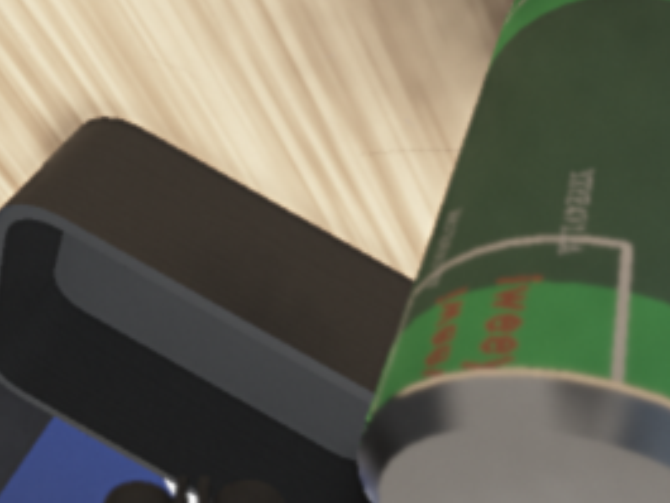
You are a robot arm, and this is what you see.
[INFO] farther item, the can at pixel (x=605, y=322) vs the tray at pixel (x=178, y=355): tray
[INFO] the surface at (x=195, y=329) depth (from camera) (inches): 12.6
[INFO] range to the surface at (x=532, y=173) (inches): 4.6
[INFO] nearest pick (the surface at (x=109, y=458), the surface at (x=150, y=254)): surface at (x=150, y=254)
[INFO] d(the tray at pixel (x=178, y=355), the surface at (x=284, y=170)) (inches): 4.8
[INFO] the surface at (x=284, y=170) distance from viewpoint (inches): 9.9
